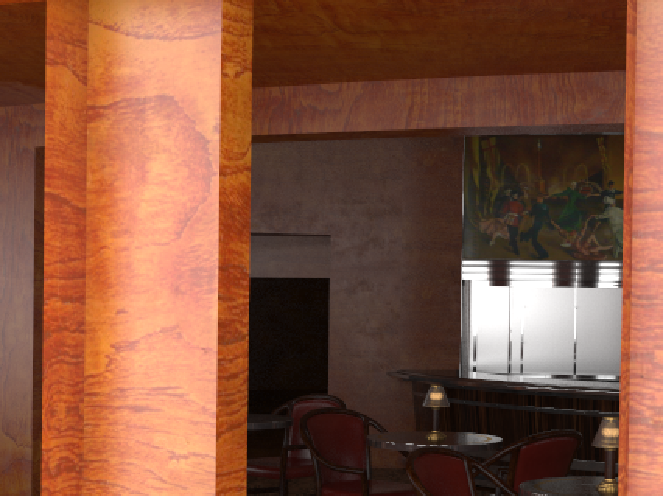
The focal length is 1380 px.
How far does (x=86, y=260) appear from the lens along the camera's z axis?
126 inches

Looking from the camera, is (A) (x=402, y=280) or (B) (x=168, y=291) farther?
(A) (x=402, y=280)

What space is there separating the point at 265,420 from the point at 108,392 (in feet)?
13.7

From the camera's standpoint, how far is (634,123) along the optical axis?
2.77 metres

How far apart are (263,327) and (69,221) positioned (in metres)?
24.4

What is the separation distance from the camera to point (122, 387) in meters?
3.15

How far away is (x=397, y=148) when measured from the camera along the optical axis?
1454 centimetres

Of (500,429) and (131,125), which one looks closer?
(131,125)

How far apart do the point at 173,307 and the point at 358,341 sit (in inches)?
451

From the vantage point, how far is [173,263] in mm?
3115

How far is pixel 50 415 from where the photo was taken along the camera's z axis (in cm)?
307

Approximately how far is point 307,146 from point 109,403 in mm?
11487

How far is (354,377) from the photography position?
14520mm

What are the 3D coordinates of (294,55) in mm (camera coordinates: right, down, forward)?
(-131, -696, 5053)

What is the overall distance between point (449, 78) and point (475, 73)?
0.14 meters

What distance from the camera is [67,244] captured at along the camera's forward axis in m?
3.14

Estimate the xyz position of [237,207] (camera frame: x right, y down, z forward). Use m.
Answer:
(-0.20, -0.09, 2.98)

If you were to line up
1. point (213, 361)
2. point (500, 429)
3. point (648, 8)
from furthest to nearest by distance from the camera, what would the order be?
point (500, 429) → point (213, 361) → point (648, 8)

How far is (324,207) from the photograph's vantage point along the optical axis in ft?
47.9

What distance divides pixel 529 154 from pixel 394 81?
9.23 m

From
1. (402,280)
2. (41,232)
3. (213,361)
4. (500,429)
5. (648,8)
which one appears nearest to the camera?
(648,8)

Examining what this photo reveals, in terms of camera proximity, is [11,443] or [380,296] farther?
[380,296]

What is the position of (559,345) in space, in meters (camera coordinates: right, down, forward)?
(2.45, 1.05, 14.69)
